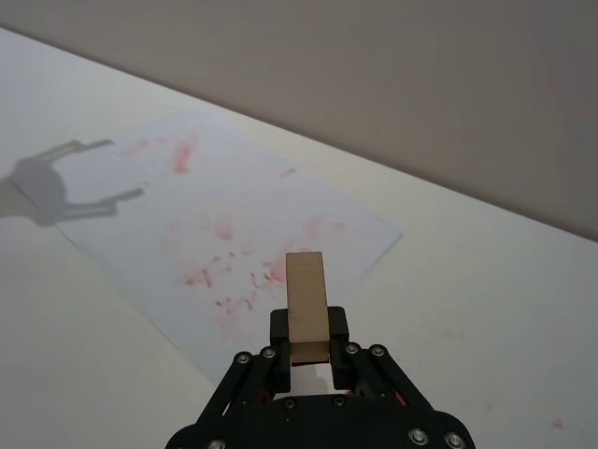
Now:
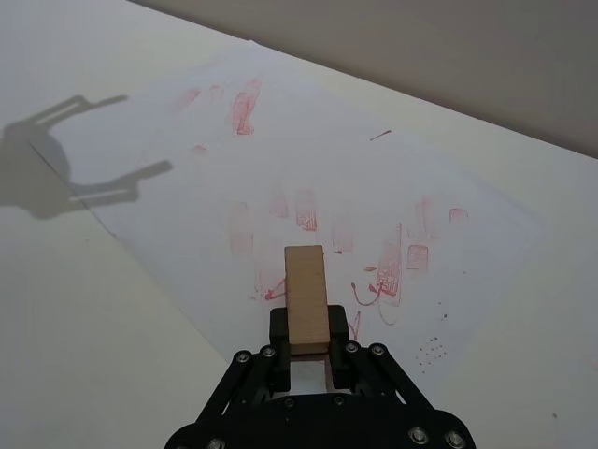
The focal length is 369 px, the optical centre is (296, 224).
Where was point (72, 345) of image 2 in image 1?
[50, 315]
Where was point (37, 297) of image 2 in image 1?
[26, 283]
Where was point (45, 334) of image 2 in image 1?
[30, 308]
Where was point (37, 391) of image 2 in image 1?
[22, 345]
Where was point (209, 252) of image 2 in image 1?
[159, 255]
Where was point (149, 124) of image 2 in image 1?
[122, 165]
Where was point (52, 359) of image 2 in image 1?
[34, 324]
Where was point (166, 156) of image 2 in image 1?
[133, 188]
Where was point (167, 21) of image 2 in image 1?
[143, 89]
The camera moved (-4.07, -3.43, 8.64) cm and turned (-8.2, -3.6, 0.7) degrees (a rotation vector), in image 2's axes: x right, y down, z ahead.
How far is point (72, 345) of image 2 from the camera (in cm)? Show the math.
Match in image 1: (50, 315)
Lens distortion: small
With the camera's turn undone = (50, 315) rotated by (8.2, 3.6, -0.7) degrees = (88, 261)
Disparity in y = 261 - 345 = -84 px
Pixels from centre = 261 - 224 = 37 px
Depth = (focal length * move down - pixels from centre * move ahead) / disparity = (369 * (-3.43) - 37 * 8.64) / (-84) = (-1265.67 - 319.68) / (-84) = -1585.35 / (-84) = 18.9 cm
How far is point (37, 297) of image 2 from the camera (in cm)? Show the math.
Match in image 1: (26, 283)
Lens distortion: small
With the camera's turn undone = (26, 283) rotated by (8.2, 3.6, -0.7) degrees = (64, 231)
Disparity in y = 231 - 297 = -66 px
Pixels from centre = 231 - 224 = 7 px
Depth = (focal length * move down - pixels from centre * move ahead) / disparity = (369 * (-3.43) - 7 * 8.64) / (-66) = (-1265.67 - 60.48) / (-66) = -1326.15 / (-66) = 20.1 cm
